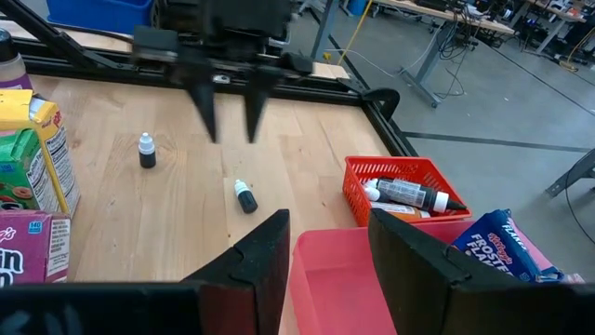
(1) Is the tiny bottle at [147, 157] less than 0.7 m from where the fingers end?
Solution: Yes
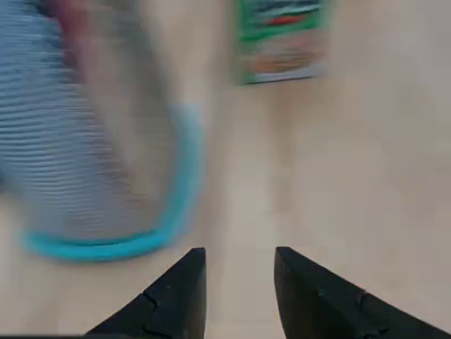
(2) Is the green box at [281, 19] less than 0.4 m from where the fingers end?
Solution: Yes
